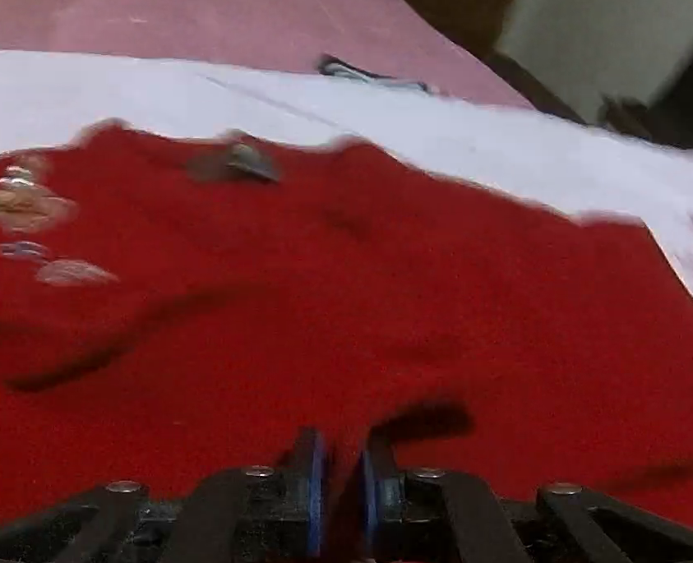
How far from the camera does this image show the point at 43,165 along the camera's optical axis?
23.6 cm

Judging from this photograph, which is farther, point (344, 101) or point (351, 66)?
point (351, 66)

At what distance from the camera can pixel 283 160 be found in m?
0.287

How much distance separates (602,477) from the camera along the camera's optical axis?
0.175 m

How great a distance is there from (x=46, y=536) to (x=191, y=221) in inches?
6.76

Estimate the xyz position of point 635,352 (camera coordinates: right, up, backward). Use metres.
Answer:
(0.126, -0.030, -0.246)

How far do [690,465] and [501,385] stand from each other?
0.079 m

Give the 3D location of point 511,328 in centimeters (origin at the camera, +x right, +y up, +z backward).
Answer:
(6.2, -1.8, -22.7)

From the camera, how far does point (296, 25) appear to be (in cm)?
120.9

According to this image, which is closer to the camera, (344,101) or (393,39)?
(344,101)

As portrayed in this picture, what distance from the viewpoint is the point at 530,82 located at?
3201 millimetres

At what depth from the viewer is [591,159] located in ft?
1.422

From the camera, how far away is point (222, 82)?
352mm

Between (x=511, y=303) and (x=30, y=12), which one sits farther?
(x=30, y=12)

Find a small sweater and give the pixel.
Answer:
(264, 304)

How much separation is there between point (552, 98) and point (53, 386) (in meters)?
3.292

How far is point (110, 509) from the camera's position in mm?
82

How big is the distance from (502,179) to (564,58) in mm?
3057
